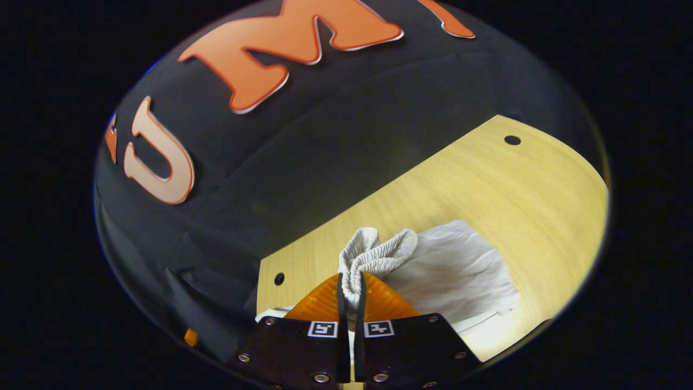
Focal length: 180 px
Is the separation between the spot at pixel (456, 161) and the camera under 260 mm?
No
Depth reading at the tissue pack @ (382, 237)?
I can't tell, because I don't see any tissue pack.
what depth is the spot at pixel (388, 71) at
221 mm
